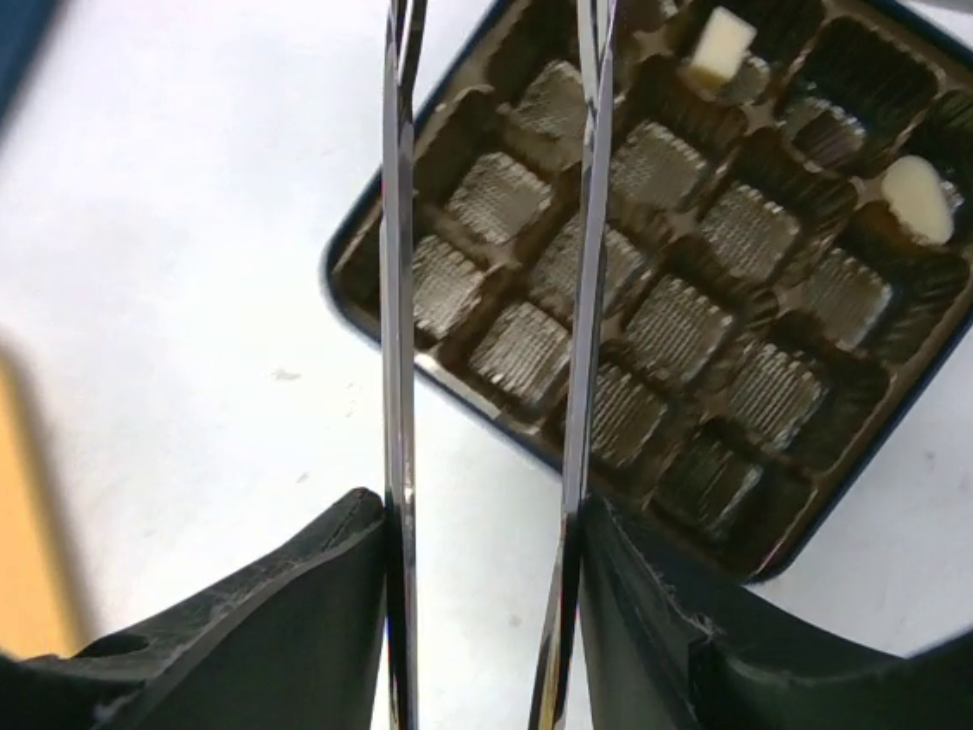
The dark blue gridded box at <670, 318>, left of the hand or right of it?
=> Should be right.
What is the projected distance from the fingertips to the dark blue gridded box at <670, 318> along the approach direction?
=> It's 132 millimetres.
